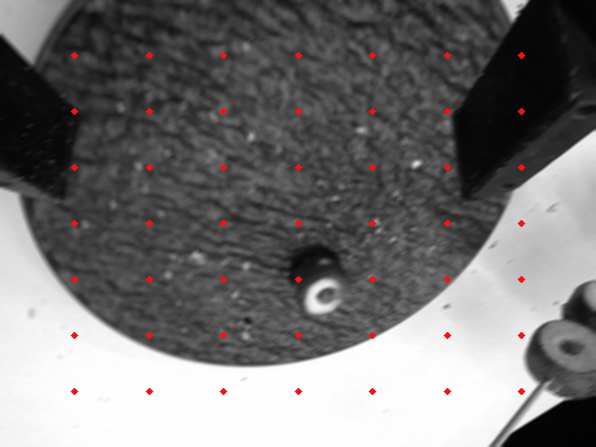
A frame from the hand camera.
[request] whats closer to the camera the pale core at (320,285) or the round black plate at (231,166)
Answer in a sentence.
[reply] Between the pale core at (320,285) and the round black plate at (231,166), the one closer to the camera is the round black plate.
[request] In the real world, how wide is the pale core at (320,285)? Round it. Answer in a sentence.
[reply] The span of the pale core at (320,285) from edge to edge is 3cm.
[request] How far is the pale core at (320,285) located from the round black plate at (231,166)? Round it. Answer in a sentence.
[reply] The pale core at (320,285) and the round black plate at (231,166) are 7cm apart.
